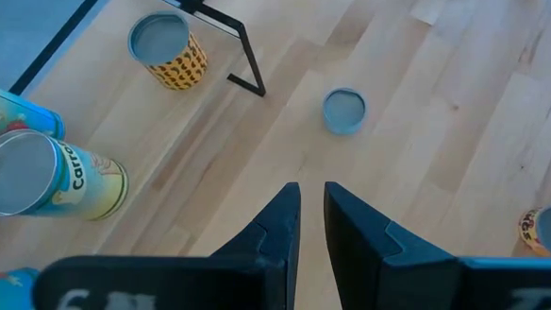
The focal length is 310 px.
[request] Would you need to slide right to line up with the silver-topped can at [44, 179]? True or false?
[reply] false
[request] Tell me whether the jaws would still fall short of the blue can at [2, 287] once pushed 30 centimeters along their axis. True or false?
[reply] false
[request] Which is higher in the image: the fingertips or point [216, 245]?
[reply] The fingertips are higher in the image.
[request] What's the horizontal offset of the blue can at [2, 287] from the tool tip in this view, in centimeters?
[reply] To line the gripper up with the blue can at [2, 287], it needs to move 25.5 centimeters left.
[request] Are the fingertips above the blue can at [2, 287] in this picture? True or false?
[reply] True.
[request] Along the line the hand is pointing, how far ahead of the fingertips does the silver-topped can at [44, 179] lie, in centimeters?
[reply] Looking down the gripper's axis, the fingertips are behind the silver-topped can at [44, 179] by 11.2 centimeters.
